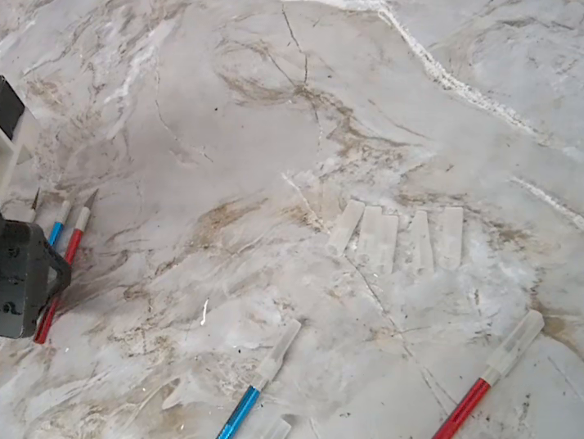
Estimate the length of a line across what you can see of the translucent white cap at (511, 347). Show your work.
Real size ≈ 4.7 cm
Edge pixels: (486, 381), (538, 313)
Size in the image = √((538 − 486)² + (381 − 313)²) = 86 px
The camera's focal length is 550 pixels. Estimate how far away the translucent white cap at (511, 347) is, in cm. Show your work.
Depth = focal length × real size ÷ size in the image = 550 × 4.7 ÷ 86 = 30.1 cm
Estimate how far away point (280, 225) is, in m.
0.400
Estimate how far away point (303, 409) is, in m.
0.337
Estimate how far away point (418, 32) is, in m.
0.439
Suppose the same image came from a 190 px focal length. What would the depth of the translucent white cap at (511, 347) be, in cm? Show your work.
Depth = focal length × real size ÷ size in the image = 190 × 4.7 ÷ 86 = 10.4 cm
